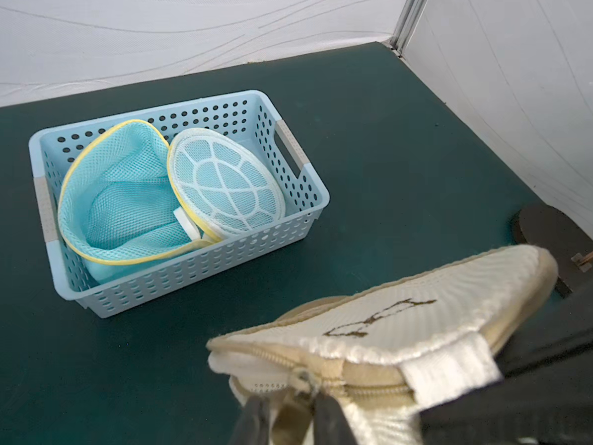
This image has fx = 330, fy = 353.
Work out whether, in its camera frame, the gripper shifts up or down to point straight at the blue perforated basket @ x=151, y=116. Up.
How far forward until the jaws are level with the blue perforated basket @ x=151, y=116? 15.1 in.
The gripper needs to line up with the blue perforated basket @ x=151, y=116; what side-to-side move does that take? 7.2 in to the left.
